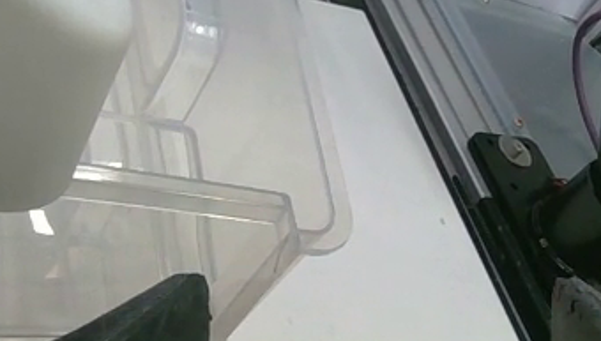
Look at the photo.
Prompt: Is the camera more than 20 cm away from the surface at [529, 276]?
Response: yes

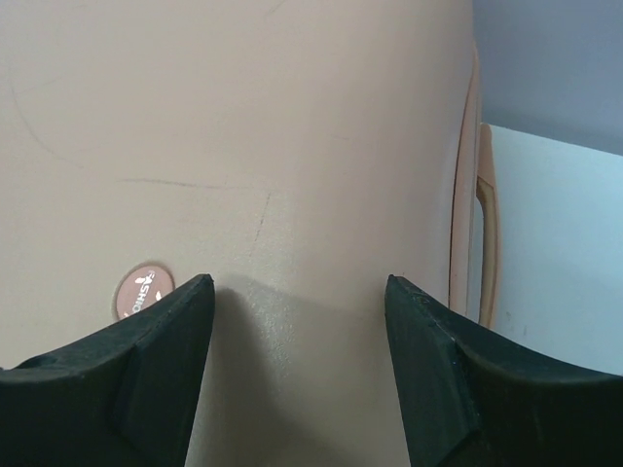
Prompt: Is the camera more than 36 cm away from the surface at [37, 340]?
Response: no

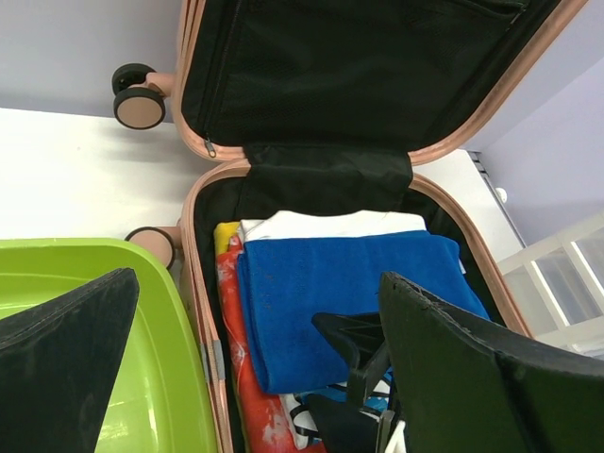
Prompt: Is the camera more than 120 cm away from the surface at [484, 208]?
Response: no

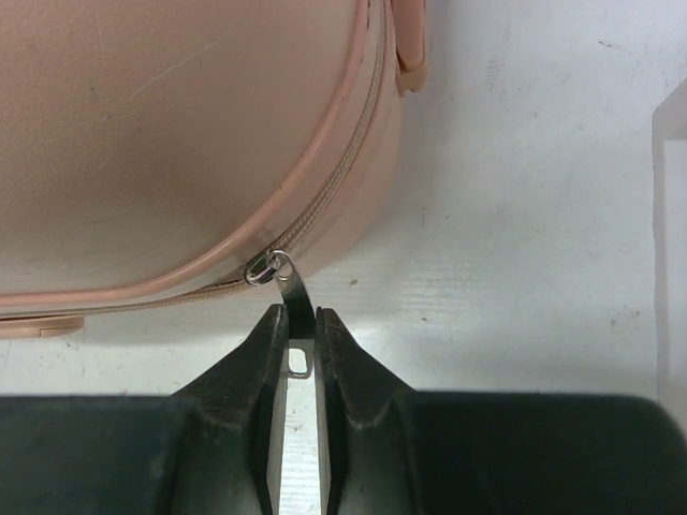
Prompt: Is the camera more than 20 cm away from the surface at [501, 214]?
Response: yes

